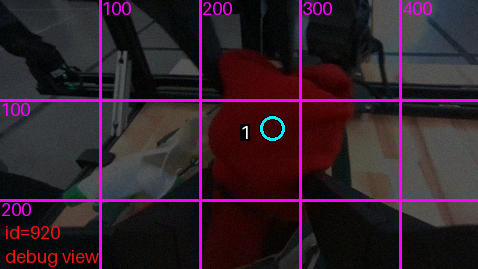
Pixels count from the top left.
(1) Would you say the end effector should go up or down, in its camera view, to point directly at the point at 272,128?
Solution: up
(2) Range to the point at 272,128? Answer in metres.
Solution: approximately 0.096 m
